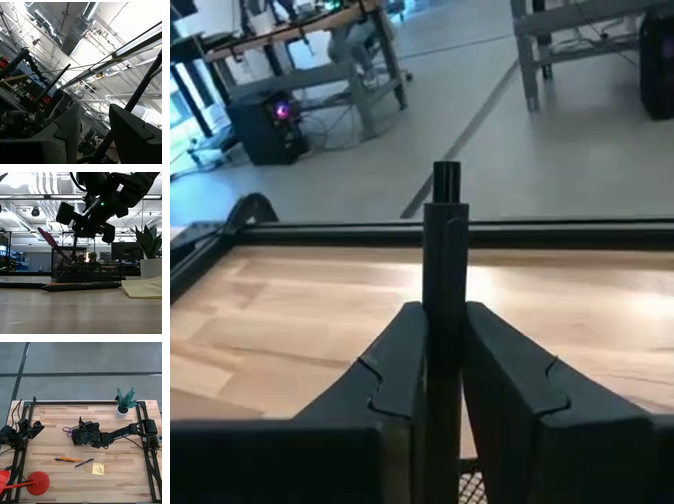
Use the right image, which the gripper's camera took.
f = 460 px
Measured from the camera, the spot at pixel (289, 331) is 1.2 feet away.
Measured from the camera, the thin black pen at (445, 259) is 0.3 feet away.
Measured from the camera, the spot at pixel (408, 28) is 16.9 feet away.
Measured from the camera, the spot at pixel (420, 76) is 13.4 feet away.
